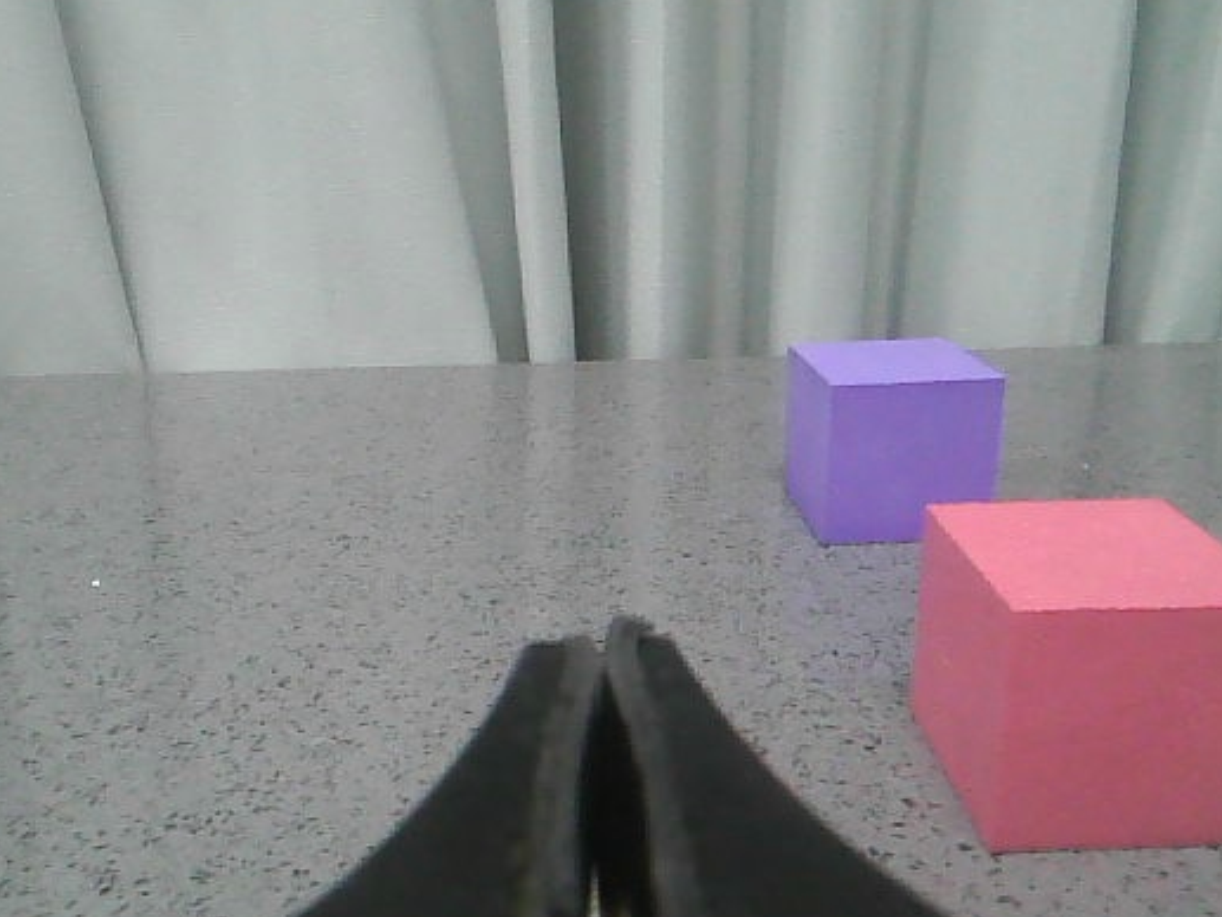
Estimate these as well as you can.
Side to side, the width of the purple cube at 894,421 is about 7.8 cm.
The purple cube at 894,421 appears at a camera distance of 39.7 cm.
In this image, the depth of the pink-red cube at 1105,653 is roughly 23.9 cm.
